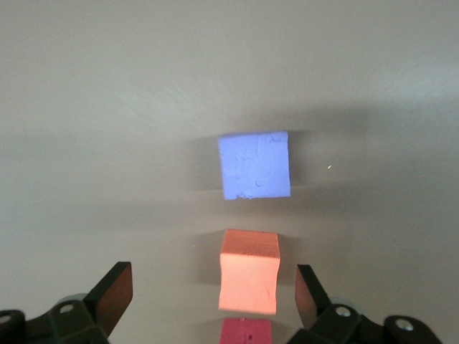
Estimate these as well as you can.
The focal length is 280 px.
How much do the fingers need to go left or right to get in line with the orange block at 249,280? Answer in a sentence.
I'd say 27mm to the right.
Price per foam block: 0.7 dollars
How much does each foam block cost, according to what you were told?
Each foam block costs 0.7 dollars.
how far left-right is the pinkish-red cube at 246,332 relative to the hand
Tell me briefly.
Around 28mm to the right.
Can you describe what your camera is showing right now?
I see a blue block, an orange block and a partly visible pinkish-red block lined up on a plain greyish surface, with my two dark gripper fingers at the lower edge.
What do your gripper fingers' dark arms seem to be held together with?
They seem to be held together with metal screws or bolts.
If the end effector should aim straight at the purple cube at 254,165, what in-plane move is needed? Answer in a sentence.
Slide 31mm to the right and 63mm up.
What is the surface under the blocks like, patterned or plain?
It is plain and smooth-looking, with a soft sheen and some shadows.
